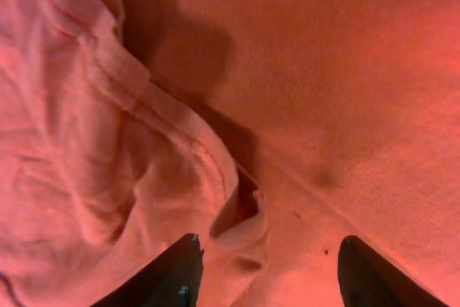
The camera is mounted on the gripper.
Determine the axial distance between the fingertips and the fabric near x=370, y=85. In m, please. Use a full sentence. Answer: The along-axis distance from the fingertips to the fabric near x=370, y=85 works out to 0.034 metres.
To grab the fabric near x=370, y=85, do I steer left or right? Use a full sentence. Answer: To grasp the fabric near x=370, y=85, the jaws have to slide right.
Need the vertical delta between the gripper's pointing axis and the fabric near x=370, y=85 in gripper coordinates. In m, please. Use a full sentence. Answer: On the wrist cam picture, the fabric near x=370, y=85 is away from where the fingers aim, vertically, by 0.045 metres up.
